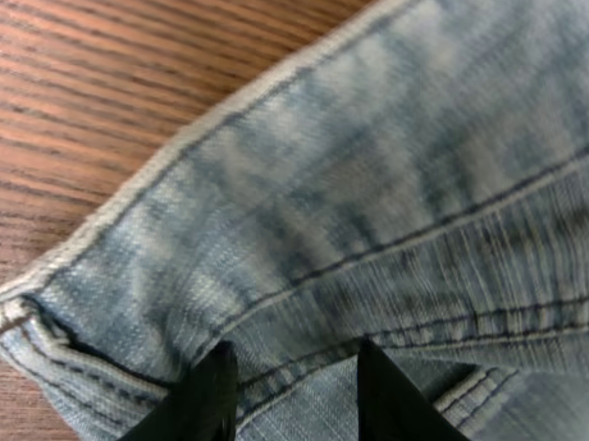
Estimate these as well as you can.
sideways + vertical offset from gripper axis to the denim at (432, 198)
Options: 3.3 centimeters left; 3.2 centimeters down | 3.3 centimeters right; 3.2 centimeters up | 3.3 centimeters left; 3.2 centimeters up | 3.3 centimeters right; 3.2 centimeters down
3.3 centimeters right; 3.2 centimeters up

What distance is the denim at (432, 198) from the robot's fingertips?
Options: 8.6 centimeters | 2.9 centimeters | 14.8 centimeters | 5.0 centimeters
5.0 centimeters

